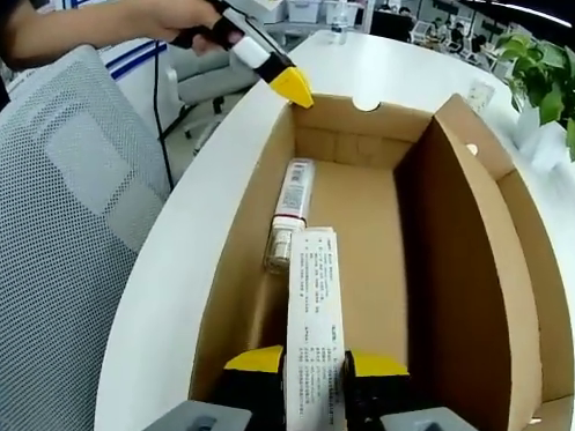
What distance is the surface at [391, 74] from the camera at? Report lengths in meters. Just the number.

0.553

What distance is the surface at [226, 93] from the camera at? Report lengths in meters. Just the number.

1.333

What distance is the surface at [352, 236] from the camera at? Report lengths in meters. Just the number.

0.221

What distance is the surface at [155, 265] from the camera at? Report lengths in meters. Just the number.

0.213

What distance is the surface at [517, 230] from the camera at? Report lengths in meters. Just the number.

0.194

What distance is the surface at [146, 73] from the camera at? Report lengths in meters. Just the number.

1.291

